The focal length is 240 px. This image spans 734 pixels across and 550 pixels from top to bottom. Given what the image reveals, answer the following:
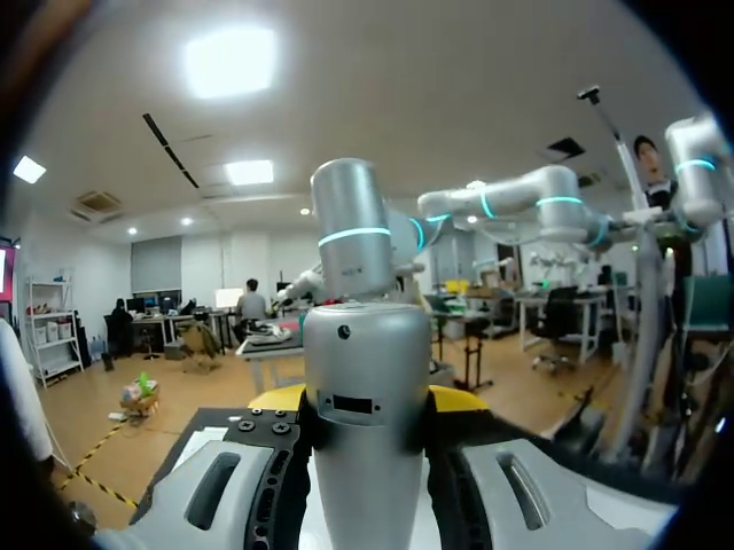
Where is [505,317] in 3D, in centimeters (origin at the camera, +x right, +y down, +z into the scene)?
(244.7, 63.8, 400.7)

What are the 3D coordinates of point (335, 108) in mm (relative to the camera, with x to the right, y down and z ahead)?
(-338, -1579, 1753)

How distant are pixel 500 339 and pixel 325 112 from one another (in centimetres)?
392.5

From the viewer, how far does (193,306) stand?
149.81 inches

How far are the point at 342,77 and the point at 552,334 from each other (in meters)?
3.18

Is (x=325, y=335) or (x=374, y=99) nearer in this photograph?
(x=325, y=335)

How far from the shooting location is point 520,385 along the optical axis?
1862 millimetres

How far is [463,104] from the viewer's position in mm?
1685

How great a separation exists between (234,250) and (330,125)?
10.802ft

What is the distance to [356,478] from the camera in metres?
0.07

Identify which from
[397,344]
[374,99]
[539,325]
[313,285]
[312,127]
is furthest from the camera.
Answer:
[539,325]

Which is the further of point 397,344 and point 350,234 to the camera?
point 350,234

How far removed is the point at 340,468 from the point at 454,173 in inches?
150.51

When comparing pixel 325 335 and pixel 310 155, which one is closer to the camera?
pixel 325 335

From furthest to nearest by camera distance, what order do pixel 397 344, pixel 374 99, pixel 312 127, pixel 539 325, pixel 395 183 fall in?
pixel 395 183 → pixel 539 325 → pixel 312 127 → pixel 374 99 → pixel 397 344

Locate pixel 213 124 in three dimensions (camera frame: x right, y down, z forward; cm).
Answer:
(-146.9, -147.3, 151.6)

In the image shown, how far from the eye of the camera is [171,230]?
373.6 centimetres

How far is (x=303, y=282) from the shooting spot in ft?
4.78

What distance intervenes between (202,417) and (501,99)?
9.110 ft

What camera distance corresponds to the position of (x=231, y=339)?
410.0 cm

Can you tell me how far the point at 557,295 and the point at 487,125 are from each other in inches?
76.41

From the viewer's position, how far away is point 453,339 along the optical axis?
3.77 m

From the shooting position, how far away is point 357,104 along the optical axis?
5.700 feet
